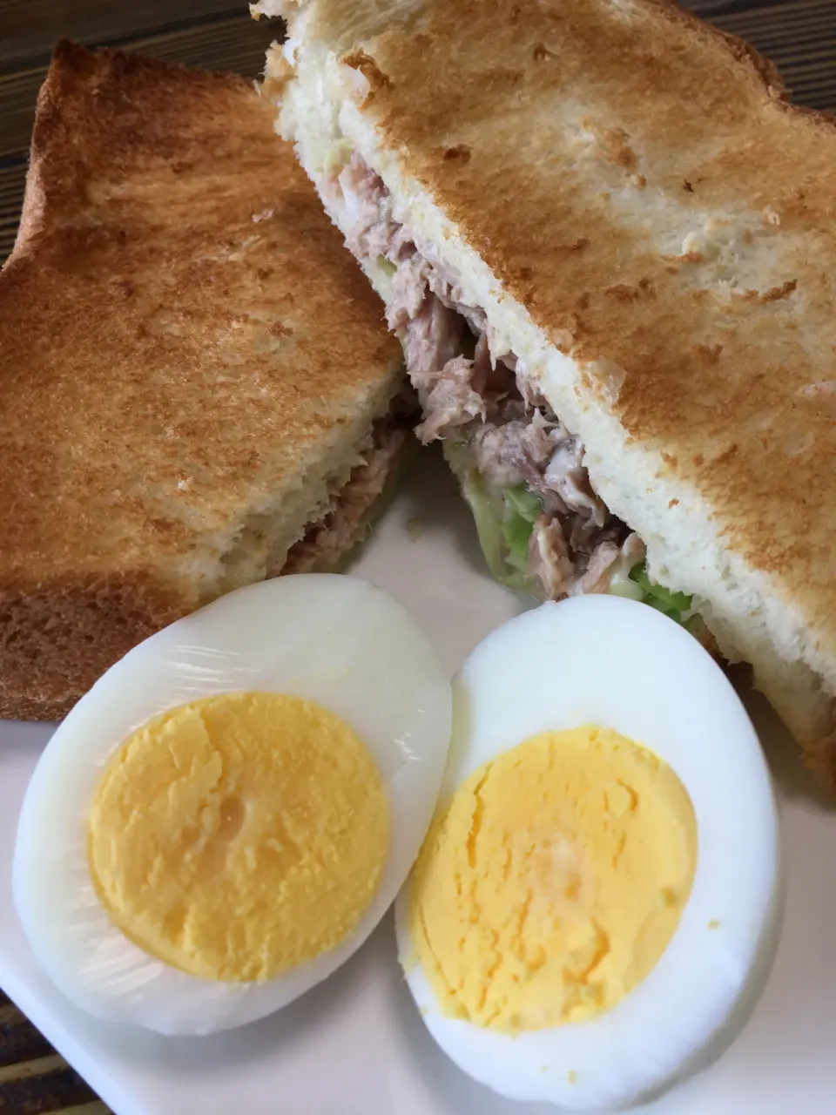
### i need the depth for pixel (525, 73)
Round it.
19 cm

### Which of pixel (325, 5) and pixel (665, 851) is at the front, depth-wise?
Pixel (665, 851)

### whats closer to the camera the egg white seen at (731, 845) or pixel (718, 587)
The egg white seen at (731, 845)

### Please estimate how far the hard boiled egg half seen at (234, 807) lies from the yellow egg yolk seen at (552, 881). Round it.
3 cm

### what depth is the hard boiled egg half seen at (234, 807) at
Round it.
14 cm

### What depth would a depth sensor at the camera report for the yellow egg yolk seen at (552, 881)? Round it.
14 cm

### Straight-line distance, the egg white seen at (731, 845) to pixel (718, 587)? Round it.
3 cm

